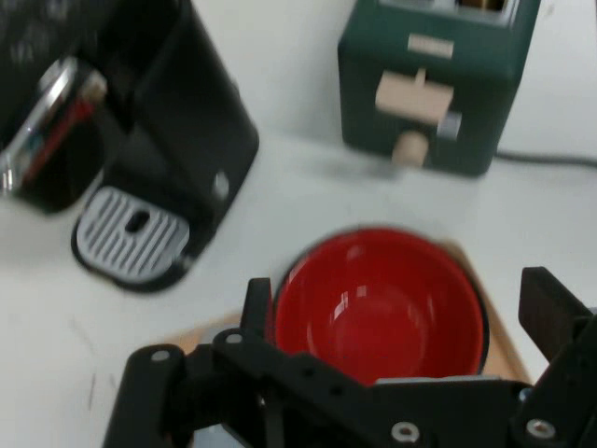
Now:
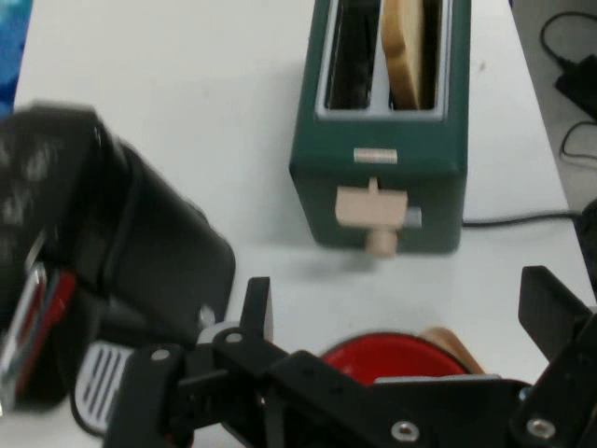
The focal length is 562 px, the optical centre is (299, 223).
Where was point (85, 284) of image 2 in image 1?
[113, 100]
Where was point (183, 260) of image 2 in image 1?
[211, 119]
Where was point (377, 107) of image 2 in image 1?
[442, 1]
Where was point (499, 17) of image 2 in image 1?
out of view
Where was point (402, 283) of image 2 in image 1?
[419, 199]
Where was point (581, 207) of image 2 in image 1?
out of view
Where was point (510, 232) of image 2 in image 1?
[540, 173]
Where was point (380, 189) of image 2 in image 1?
[426, 80]
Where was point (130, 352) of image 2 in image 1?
[139, 204]
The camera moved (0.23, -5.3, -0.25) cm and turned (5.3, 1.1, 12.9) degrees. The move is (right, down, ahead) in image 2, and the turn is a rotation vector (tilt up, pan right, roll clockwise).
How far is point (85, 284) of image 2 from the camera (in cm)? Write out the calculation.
Same point in image 1: (113, 100)
Lens distortion: small
Without the rotation = (113, 100) rotated by (-5.3, -1.1, -12.9) degrees = (86, 198)
Shift in y = 198 - 284 = -86 px
Pixels from centre = 198 - 223 = -25 px
Depth = (focal length × move down - pixels from centre × move ahead) / shift = (562 × (-5.3) - (-25) × (-0.25)) / (-86) = (-2978.6 - 6.25) / (-86) = -2984.85 / (-86) = 34.7 cm
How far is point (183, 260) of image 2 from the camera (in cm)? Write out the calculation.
Same point in image 1: (211, 119)
Lens distortion: small
Without the rotation = (211, 119) rotated by (-5.3, -1.1, -12.9) degrees = (186, 194)
Shift in y = 194 - 260 = -66 px
Pixels from centre = 194 - 223 = -29 px
Depth = (focal length × move down - pixels from centre × move ahead) / shift = (562 × (-5.3) - (-29) × (-0.25)) / (-66) = (-2978.6 - 7.25) / (-66) = -2985.85 / (-66) = 45.2 cm
